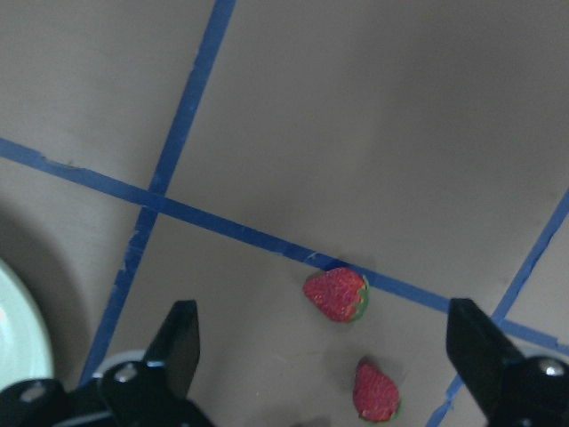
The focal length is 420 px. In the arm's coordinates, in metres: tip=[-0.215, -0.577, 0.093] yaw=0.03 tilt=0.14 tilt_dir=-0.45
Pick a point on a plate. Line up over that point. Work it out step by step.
Plate: pixel (27, 359)
Spot straight below the gripper: (293, 234)
Gap right in the image: about -0.158 m
Gap up in the image: about -0.063 m
Image right, in the arm's axes = (cos(yaw), sin(yaw)) = (cos(0.03), sin(0.03)) = (1.000, 0.030)
Image up, in the arm's axes = (-sin(yaw), cos(yaw)) = (-0.030, 1.000)
Move = gap right * image right + gap up * image up = -0.158 * (1.000, 0.030) + (-0.063) * (-0.030, 1.000) = (-0.156, -0.068) m
Target = tip + move = (-0.215, -0.577) + (-0.156, -0.068) = (-0.371, -0.645) m
Length of the move = sqrt((-0.156)^2 + (-0.068)^2) = 0.170 m
Lined up already (within 0.02 m)? 0.170 >= 0.02, so no
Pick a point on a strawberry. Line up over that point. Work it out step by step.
Strawberry: pixel (339, 293)
Spot straight below the gripper: (293, 234)
Gap right in the image: about 0.023 m
Gap up in the image: about -0.029 m
Image right, in the arm's axes = (cos(yaw), sin(yaw)) = (cos(0.03), sin(0.03)) = (1.000, 0.030)
Image up, in the arm's axes = (-sin(yaw), cos(yaw)) = (-0.030, 1.000)
Move = gap right * image right + gap up * image up = 0.023 * (1.000, 0.030) + (-0.029) * (-0.030, 1.000) = (0.024, -0.028) m
Target = tip + move = (-0.215, -0.577) + (0.024, -0.028) = (-0.191, -0.605) m
Length of the move = sqrt(0.024^2 + (-0.028)^2) = 0.037 m
Lined up already (within 0.02 m)? 0.037 >= 0.02, so no
